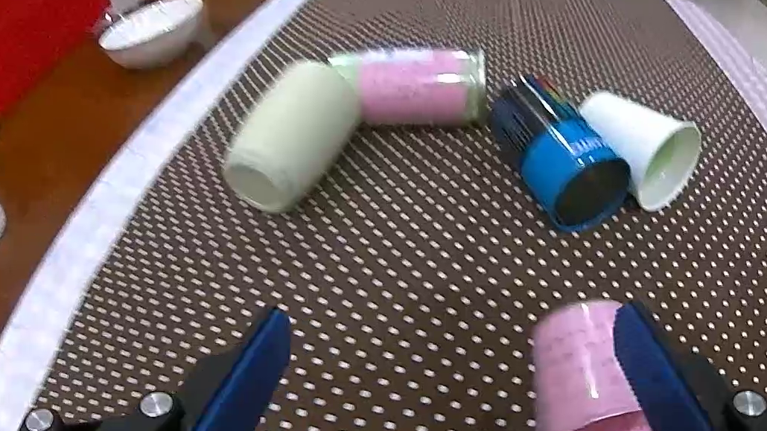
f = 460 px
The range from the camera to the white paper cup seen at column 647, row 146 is 0.295 m.
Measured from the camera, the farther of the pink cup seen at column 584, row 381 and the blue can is the blue can.
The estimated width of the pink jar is 0.064 m.
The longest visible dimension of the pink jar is 0.104 m.
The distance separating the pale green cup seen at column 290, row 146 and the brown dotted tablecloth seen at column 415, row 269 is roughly 0.120 m.
